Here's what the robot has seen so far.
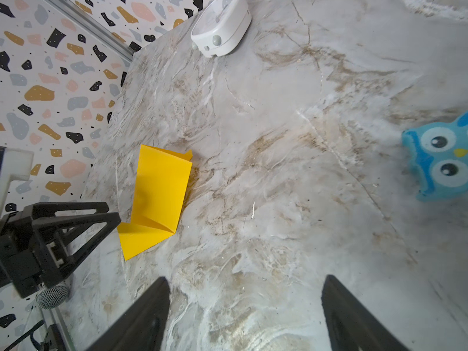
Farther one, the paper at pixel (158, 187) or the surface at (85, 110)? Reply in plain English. That's the surface at (85, 110).
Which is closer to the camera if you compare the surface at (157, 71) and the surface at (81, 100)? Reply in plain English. The surface at (157, 71) is closest.
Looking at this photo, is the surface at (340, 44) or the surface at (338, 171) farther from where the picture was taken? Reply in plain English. My answer is the surface at (340, 44).
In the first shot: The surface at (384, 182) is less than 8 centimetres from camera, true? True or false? False
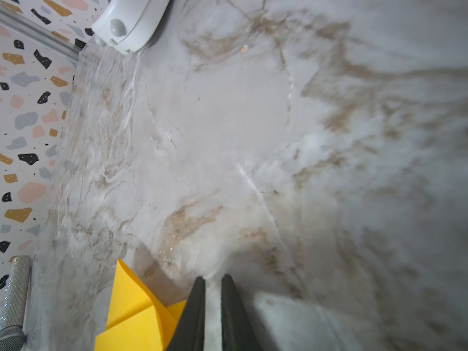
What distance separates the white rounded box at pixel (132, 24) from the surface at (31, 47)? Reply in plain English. About 60.5 centimetres, straight-line.
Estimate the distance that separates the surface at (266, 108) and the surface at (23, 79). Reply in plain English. Somewhere around 74.3 centimetres.
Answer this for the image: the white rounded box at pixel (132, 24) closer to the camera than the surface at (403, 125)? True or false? False
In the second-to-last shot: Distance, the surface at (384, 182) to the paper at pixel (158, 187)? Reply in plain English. Somewhere around 28.1 centimetres.
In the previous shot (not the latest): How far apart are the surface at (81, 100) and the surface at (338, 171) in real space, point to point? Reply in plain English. Around 78.3 centimetres, point to point.
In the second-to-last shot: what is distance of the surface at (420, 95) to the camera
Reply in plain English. Depth: 15.1 centimetres.
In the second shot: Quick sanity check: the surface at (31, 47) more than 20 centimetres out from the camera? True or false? True
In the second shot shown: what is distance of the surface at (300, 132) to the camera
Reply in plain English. That's 8.9 centimetres.
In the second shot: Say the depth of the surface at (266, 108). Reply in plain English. I'd estimate 10.2 centimetres.
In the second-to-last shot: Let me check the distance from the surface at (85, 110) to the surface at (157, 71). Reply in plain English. About 31.9 centimetres, straight-line.
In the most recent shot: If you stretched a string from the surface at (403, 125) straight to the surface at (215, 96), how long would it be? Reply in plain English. roughly 9.5 centimetres
